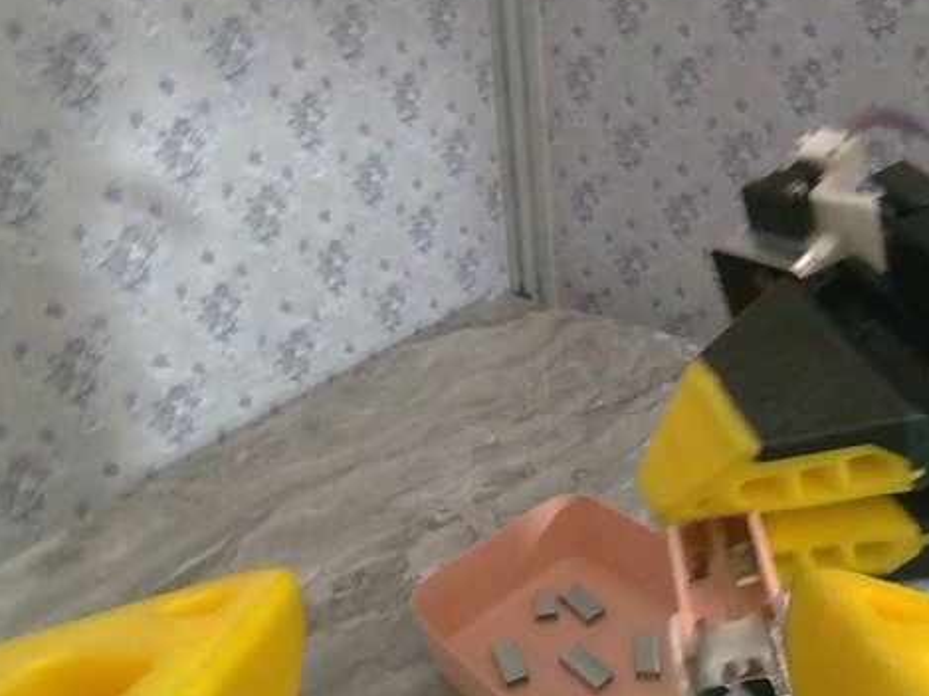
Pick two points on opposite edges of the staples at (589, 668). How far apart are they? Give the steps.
True size ≈ 2.5 cm
Endpoints: (568, 650), (605, 682)
Apparent size = √((605 - 568)² + (682 - 650)²) = 49 px
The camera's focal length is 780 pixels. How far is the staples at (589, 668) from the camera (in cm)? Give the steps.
Distance = focal length × true size / apparent size = 780 × 2.5 / 49 = 39.8 cm
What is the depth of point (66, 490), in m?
0.552
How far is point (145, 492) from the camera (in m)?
0.571
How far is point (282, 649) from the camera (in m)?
0.087
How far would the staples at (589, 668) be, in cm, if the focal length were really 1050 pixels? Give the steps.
Distance = focal length × true size / apparent size = 1050 × 2.5 / 49 = 53.6 cm
